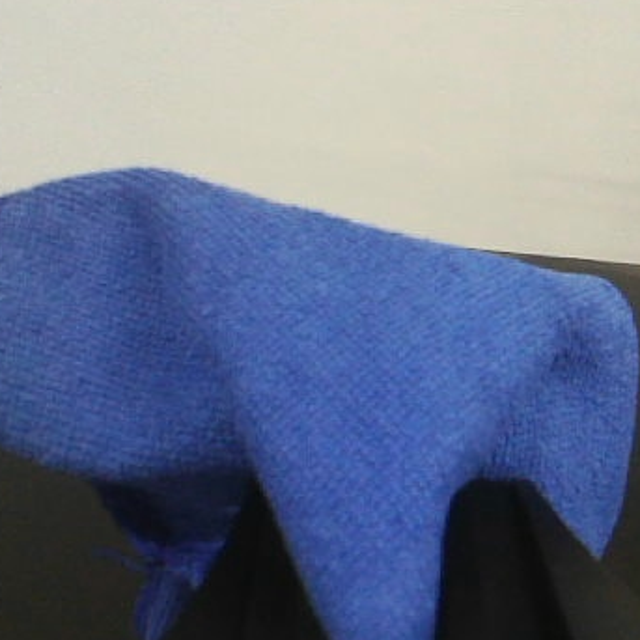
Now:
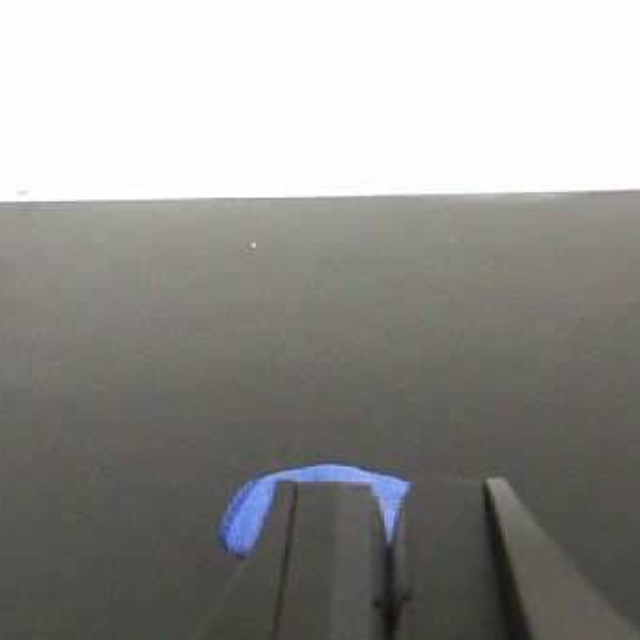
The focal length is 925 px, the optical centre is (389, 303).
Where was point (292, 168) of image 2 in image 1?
hidden
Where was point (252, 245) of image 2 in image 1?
hidden
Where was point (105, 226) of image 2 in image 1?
hidden
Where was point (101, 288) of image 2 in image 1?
hidden
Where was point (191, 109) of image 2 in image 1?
[135, 125]
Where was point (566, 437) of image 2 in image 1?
hidden
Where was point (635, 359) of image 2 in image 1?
hidden
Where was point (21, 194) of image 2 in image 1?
out of view
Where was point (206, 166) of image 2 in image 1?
hidden
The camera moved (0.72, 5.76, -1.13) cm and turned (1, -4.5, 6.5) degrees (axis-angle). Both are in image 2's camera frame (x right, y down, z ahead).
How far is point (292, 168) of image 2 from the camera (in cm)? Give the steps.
Match in image 1: hidden, so can't triangulate
Depth by eye ≈ 86.3 cm
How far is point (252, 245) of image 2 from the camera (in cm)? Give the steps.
Match in image 1: hidden, so can't triangulate
Depth by eye ≈ 74.5 cm
